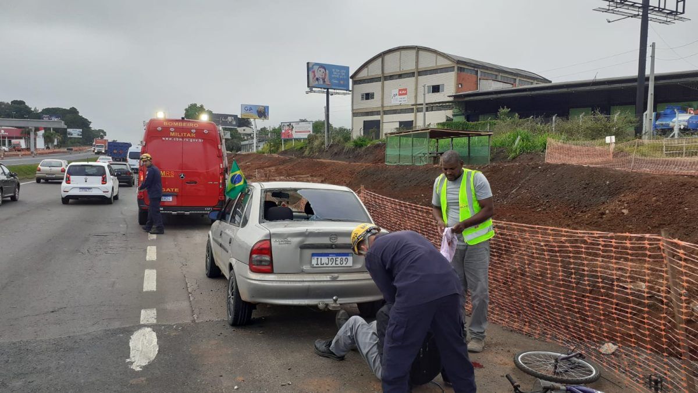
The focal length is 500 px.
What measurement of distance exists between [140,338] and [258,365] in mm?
1336

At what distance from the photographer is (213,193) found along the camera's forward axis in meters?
12.0

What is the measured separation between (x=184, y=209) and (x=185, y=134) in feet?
5.80

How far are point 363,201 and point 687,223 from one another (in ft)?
18.5

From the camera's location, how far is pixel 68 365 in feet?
13.5

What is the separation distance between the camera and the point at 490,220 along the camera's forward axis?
4.71 m

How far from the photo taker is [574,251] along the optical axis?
7344 mm

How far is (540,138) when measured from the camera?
22734 millimetres

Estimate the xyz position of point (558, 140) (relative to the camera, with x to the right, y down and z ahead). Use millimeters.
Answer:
(9224, -2463, 22141)

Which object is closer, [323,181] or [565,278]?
[565,278]

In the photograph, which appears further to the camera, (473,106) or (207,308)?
(473,106)

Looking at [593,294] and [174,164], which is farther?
[174,164]

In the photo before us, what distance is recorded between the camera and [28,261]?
802 centimetres

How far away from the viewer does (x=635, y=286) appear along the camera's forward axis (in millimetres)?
5766

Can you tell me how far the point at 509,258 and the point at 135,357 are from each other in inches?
191

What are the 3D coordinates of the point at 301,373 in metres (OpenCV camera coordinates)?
(-0.39, 1.44, 4.08)

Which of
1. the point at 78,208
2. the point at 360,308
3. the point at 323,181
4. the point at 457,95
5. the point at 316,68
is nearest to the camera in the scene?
the point at 360,308

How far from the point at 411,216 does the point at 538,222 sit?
3.86 meters

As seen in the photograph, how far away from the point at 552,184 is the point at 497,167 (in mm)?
3827

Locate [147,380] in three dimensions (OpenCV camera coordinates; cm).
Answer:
(-156, 142, 389)

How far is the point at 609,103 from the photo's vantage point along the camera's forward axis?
39656 mm

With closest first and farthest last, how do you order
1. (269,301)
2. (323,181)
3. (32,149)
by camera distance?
1. (269,301)
2. (323,181)
3. (32,149)

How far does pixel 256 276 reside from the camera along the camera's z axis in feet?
15.4
